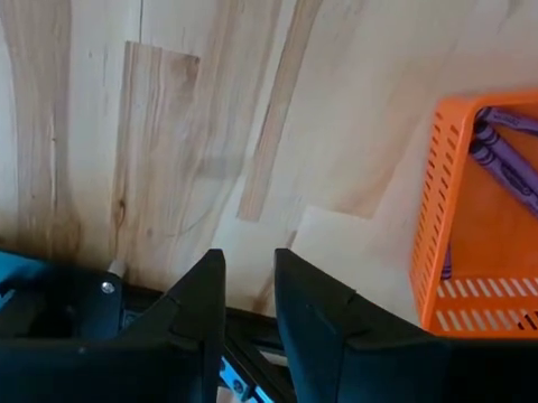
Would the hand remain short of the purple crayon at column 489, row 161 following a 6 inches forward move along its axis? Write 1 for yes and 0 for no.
0
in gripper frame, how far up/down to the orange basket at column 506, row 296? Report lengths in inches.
Down 3.3 inches
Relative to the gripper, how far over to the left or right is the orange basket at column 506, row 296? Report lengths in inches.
Right 7.1 inches
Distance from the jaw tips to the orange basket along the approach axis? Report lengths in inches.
4.3 inches
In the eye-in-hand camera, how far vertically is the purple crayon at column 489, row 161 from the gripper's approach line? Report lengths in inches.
Up 0.3 inches
